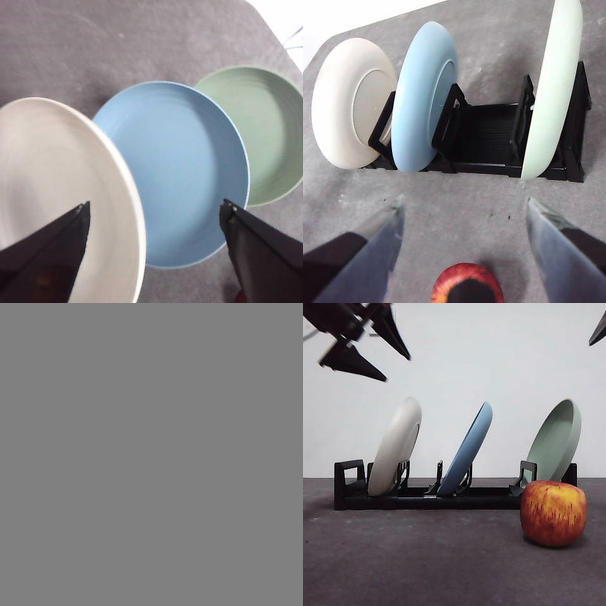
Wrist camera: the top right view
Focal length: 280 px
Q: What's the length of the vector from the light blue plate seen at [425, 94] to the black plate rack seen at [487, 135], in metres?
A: Roughly 0.152 metres.
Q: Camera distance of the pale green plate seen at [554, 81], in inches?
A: Roughly 8.4 inches.
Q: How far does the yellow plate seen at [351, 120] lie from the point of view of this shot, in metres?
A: Roughly 0.407 metres.
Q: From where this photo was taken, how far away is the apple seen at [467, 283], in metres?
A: Roughly 0.275 metres.
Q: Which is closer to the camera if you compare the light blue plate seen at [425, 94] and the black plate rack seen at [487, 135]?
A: The light blue plate.
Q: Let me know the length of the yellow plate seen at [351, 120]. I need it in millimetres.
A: Roughly 192 millimetres.
